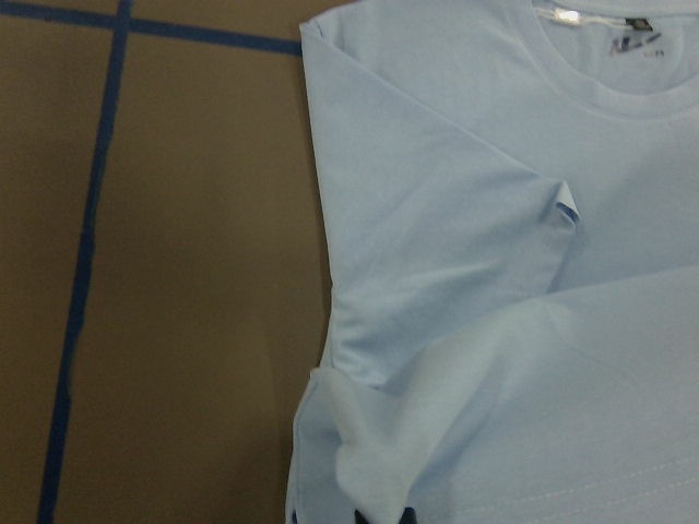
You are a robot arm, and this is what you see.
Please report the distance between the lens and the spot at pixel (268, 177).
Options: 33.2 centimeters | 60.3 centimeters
33.2 centimeters
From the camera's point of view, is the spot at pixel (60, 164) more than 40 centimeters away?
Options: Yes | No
No
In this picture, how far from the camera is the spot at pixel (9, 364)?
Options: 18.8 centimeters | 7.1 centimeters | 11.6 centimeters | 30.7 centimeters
30.7 centimeters
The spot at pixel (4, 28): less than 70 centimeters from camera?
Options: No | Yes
Yes
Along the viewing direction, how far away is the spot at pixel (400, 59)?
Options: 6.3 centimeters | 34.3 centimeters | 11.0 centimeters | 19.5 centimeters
34.3 centimeters
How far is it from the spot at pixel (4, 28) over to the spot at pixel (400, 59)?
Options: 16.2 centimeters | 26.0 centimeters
26.0 centimeters
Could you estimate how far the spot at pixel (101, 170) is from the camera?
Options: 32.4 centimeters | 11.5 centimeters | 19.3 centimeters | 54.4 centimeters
32.4 centimeters
